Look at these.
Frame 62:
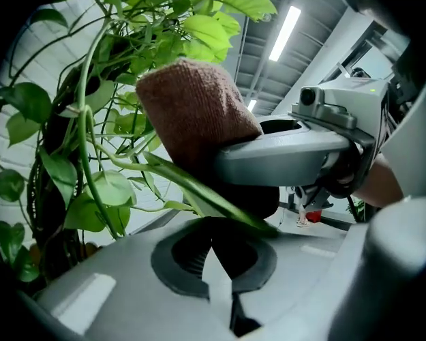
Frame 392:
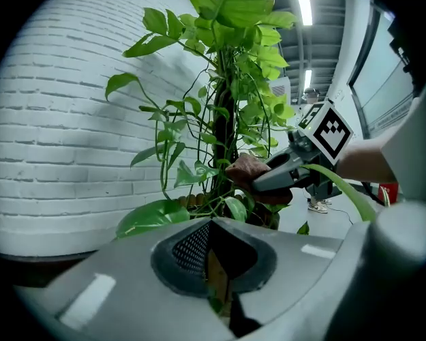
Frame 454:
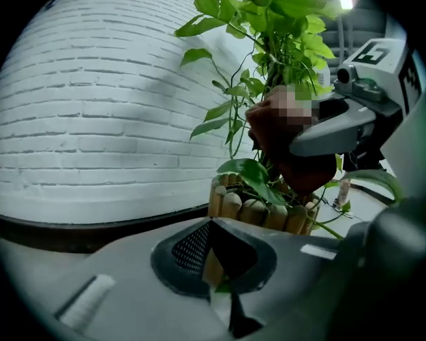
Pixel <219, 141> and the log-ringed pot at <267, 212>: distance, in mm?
504 mm.

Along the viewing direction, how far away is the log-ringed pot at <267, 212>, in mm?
189 mm.

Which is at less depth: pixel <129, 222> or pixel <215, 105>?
Pixel <129, 222>.

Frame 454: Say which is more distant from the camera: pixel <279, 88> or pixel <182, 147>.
Pixel <182, 147>.

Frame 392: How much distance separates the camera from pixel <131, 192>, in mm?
387 mm.

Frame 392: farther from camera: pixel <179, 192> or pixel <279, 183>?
Pixel <179, 192>.

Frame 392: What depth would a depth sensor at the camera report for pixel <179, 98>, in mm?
556 mm.

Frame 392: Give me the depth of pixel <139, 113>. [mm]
384 mm.

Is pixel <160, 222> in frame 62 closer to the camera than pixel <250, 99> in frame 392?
Nope.

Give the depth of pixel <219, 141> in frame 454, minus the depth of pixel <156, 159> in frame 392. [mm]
132 mm.

